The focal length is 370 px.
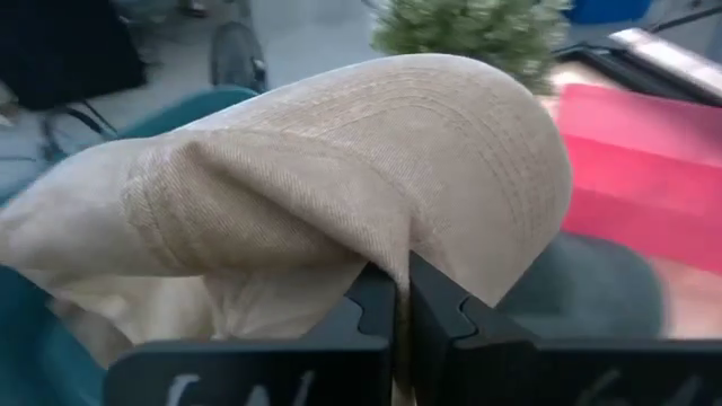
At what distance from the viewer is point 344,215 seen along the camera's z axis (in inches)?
3.54

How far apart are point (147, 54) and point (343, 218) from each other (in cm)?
255.8

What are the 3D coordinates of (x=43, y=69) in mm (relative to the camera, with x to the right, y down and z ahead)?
(-1445, -618, 1630)

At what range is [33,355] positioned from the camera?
0.268 metres

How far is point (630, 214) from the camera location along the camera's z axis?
0.329m

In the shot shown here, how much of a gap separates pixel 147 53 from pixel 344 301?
2592mm

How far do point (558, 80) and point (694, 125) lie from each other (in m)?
0.184

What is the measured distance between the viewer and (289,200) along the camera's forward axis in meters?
0.093

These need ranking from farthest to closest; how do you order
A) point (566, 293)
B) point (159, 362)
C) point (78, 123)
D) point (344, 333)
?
point (78, 123) → point (566, 293) → point (344, 333) → point (159, 362)

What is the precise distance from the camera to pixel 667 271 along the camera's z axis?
35.4 cm

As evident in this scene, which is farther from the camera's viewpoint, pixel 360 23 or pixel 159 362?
pixel 360 23

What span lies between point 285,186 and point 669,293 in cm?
40.3

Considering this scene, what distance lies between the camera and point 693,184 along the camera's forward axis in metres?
0.426

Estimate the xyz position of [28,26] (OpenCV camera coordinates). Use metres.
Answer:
(-1.392, -0.747, 1.505)

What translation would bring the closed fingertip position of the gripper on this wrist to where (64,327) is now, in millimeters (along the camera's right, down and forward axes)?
(-241, 74, 169)

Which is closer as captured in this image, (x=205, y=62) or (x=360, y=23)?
(x=205, y=62)

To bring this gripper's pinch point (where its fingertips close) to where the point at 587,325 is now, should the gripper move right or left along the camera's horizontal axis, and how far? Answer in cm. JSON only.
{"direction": "right", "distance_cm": 15.6}

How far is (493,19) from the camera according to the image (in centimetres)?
30.2

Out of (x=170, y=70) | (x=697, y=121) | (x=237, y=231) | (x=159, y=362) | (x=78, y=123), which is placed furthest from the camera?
(x=170, y=70)

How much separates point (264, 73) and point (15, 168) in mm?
1220

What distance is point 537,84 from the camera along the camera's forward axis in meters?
0.332

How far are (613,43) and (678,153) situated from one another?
29.1 centimetres

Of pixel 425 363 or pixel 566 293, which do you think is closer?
pixel 425 363

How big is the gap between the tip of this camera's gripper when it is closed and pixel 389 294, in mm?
34

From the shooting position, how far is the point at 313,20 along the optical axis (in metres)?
2.611

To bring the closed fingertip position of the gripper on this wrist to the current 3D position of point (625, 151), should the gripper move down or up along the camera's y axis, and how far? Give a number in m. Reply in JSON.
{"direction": "up", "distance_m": 0.089}

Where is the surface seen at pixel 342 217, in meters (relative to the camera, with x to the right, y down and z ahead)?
(-0.005, 0.003, 0.090)
